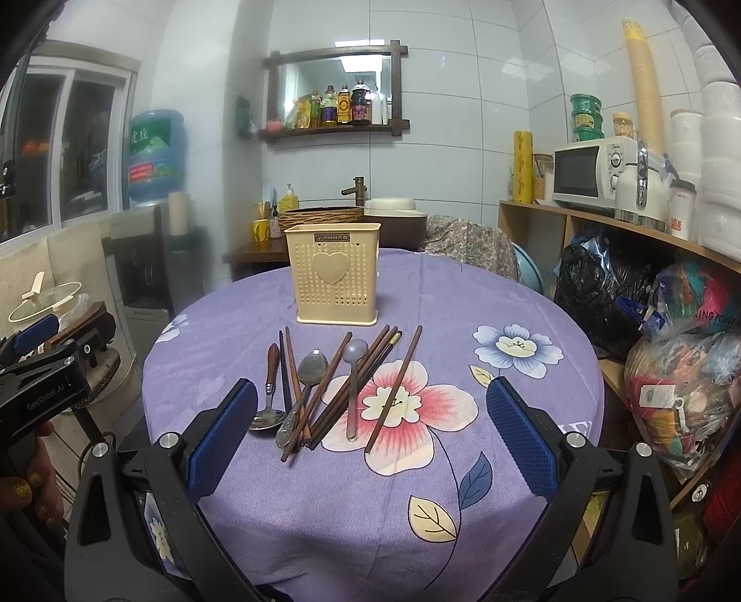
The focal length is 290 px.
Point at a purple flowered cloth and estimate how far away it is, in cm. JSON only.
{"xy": [463, 296], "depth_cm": 56.0}
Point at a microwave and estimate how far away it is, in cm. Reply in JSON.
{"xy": [592, 171], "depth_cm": 68.1}
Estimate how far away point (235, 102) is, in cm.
95.7
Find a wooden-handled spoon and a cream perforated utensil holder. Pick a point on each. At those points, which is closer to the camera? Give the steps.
Wooden-handled spoon: pixel (268, 391), depth ≈ 29.9 cm
Cream perforated utensil holder: pixel (334, 273), depth ≈ 42.8 cm
Comparison: 29.9 < 42.8
Closer: wooden-handled spoon
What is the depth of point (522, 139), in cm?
105.0
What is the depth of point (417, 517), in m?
0.160
